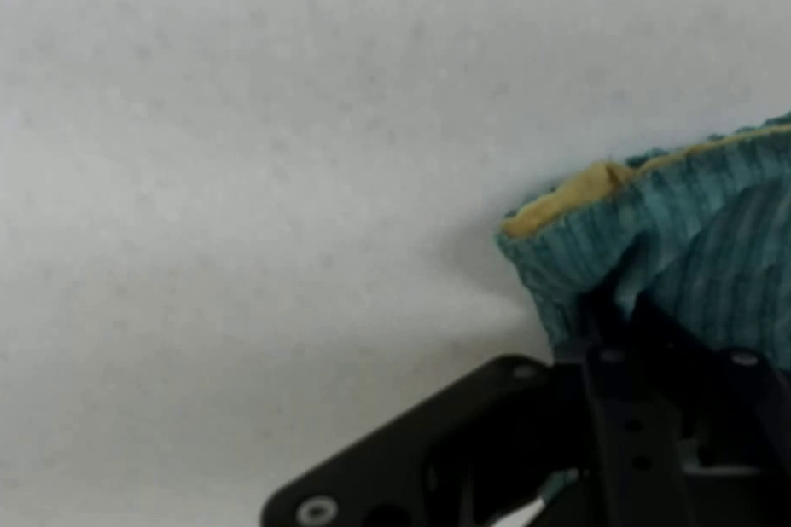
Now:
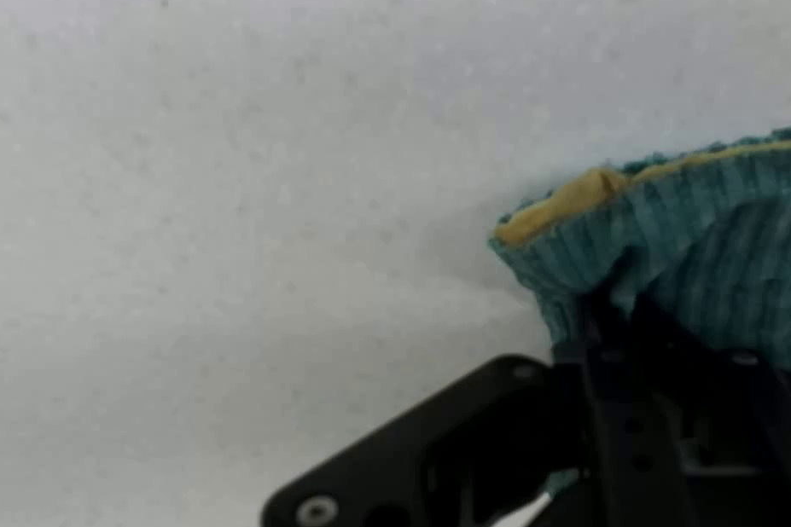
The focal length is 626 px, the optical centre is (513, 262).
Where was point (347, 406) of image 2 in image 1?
[111, 290]
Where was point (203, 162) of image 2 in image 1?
out of view
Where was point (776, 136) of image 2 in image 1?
moved
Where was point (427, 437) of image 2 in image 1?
on the gripper
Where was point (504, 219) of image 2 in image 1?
moved
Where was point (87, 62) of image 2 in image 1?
out of view
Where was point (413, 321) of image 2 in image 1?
[183, 176]
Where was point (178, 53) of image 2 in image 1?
out of view
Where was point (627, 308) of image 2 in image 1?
on the gripper
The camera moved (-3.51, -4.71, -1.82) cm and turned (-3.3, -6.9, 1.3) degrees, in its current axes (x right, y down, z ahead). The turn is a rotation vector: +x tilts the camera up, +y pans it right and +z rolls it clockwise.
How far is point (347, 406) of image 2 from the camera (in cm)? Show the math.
Same point in image 1: (111, 290)
Lens distortion: small
With the camera's turn undone = (111, 290) rotated by (3.3, 6.9, -1.3) degrees = (211, 261)
Shift in y = 261 - 406 = -145 px
Pixels from centre = 261 - 262 = -1 px
Depth = (focal length · move down - pixels from centre · move ahead) / shift = (626 · (-4.71) - (-1) · (-1.82)) / (-145) = (-2948.46 - 1.82) / (-145) = -2950.28 / (-145) = 20.3 cm
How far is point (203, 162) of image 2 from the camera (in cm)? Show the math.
Same point in image 1: out of view, so can't triangulate
Estimated depth ≈ 16.6 cm
